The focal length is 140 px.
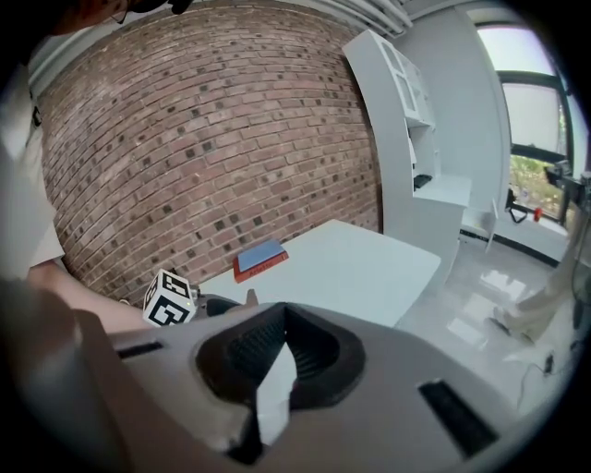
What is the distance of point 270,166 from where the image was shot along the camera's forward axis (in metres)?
0.636

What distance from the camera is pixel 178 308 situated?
0.168 m

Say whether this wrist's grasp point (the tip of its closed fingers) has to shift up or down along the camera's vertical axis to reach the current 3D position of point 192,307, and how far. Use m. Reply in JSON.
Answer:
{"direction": "down", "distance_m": 0.060}

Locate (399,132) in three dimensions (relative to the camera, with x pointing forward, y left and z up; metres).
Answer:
(0.604, -0.655, 0.625)

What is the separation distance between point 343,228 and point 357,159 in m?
0.542

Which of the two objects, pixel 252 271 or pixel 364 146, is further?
pixel 364 146

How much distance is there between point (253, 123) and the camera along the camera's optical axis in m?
0.539

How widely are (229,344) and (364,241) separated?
60.7cm

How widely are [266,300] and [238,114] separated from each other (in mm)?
793

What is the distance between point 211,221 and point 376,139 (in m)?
1.132

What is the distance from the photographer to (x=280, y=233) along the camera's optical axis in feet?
2.507

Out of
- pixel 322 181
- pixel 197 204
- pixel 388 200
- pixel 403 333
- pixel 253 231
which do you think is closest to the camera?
pixel 403 333

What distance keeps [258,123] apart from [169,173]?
45.8 centimetres

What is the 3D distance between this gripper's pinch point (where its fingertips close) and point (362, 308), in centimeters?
31.6

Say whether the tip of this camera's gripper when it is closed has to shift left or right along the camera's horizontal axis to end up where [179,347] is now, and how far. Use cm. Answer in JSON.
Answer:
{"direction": "left", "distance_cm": 4.2}

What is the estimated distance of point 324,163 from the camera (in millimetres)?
750

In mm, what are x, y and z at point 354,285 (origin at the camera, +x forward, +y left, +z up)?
(388, -190, -151)

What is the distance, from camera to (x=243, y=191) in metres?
0.621

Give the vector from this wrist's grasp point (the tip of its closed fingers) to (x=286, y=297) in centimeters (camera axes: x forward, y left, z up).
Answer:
(32.6, 0.6, -14.8)

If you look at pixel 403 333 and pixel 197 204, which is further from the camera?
pixel 197 204

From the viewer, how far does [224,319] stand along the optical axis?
3.17 inches

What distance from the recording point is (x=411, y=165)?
0.653 m

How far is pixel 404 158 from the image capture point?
664mm

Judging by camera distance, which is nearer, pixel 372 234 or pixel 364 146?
pixel 372 234

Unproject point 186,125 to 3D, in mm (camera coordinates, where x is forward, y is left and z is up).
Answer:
(424, 447, 478)

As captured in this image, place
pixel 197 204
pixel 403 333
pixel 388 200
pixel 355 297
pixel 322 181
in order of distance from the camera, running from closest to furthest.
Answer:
pixel 403 333, pixel 355 297, pixel 197 204, pixel 322 181, pixel 388 200

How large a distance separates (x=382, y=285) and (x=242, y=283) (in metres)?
0.524
